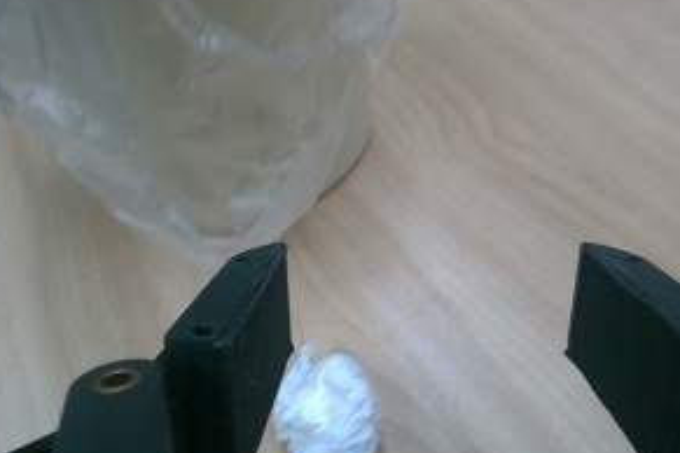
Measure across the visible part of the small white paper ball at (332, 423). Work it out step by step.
Physical span ≈ 3.2 cm
Edges: (276, 436), (379, 413)
Apparent span = √((379 − 276)² + (436 − 413)²) = 106 px
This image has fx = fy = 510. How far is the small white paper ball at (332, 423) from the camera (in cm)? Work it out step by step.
Distance from the camera = focal length × physical span / apparent span = 510 × 3.2 / 106 = 15.4 cm
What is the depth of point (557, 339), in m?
0.18
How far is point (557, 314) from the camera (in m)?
0.19
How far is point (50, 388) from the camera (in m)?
0.17
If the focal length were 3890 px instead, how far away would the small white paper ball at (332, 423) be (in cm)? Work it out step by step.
Distance from the camera = focal length × physical span / apparent span = 3890 × 3.2 / 106 = 117.4 cm
